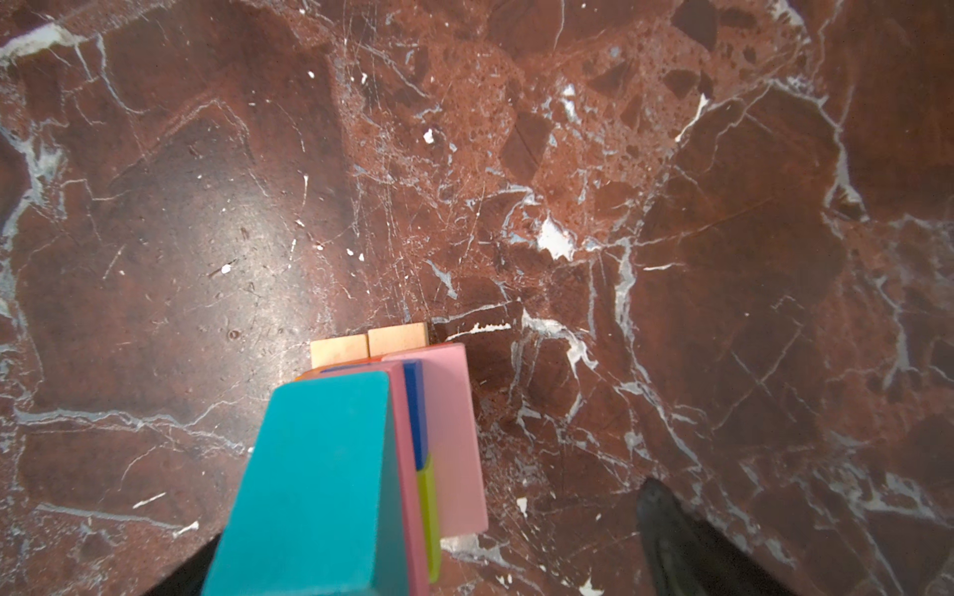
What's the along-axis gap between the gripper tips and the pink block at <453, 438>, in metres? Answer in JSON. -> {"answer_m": 0.022}
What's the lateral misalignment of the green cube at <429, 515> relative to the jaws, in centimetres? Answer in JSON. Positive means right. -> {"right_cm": -1.0}
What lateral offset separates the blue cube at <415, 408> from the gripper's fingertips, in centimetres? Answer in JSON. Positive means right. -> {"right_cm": -1.4}
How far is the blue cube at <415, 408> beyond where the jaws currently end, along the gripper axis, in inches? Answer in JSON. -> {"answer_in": 0.7}
